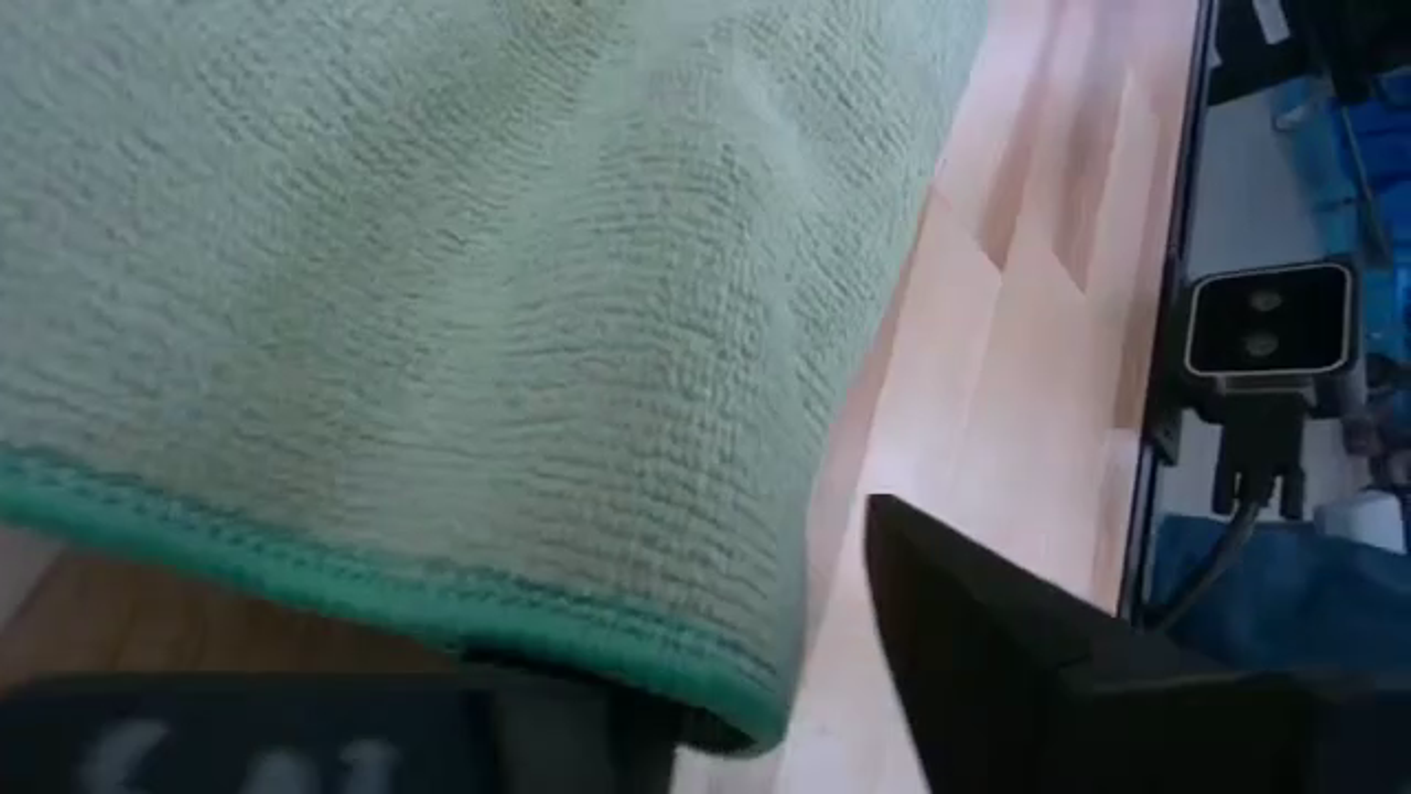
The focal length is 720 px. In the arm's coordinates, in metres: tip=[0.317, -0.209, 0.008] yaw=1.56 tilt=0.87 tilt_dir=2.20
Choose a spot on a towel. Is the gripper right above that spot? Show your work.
Towel: pixel (453, 254)
Spot straight below the gripper: (715, 525)
Offset right in the picture ≈ -0.046 m
Offset up in the picture ≈ 0.037 m
Picture right, in the arm's axes = (cos(yaw), sin(yaw)) = (cos(1.56), sin(1.56)) = (0.011, 1.000)
Picture up, in the arm's axes = (-sin(yaw), cos(yaw)) = (-1.000, 0.011)
Move = offset right × picture right + offset up × picture up = -0.046 × (0.011, 1.000) + 0.037 × (-1.000, 0.011) = (-0.038, -0.046) m
Target = tip + move = (0.317, -0.209) + (-0.038, -0.046) = (0.279, -0.255) m
Length of the move = √((-0.038)² + (-0.046)²) = 0.060 m
Lined up (within 0.02 m)? 0.060 ≥ 0.02, so no
